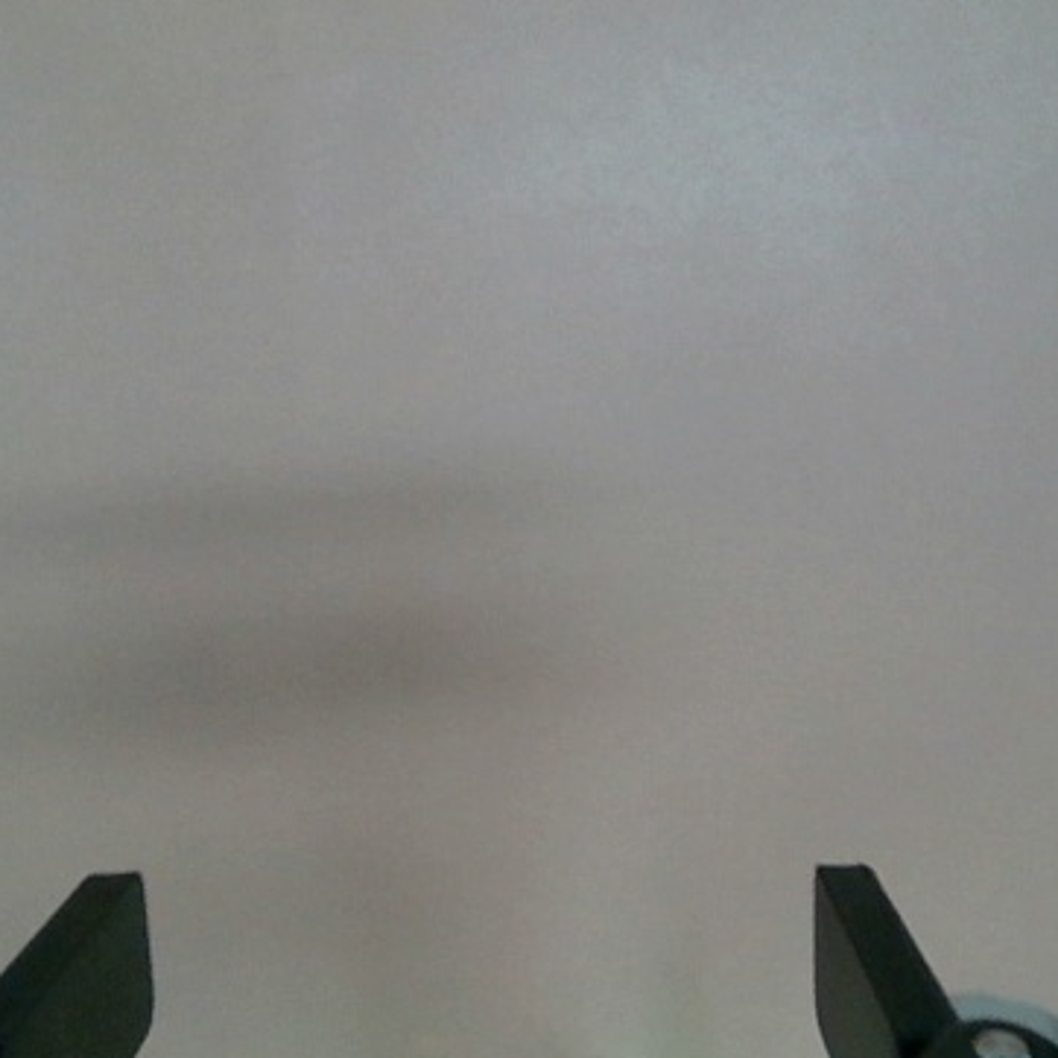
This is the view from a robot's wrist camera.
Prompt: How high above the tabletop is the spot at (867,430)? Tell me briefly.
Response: It's 0.0 cm up.

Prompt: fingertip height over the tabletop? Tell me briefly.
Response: The tips are 47.4 cm up.

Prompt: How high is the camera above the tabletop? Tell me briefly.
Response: It's 62.8 cm up.

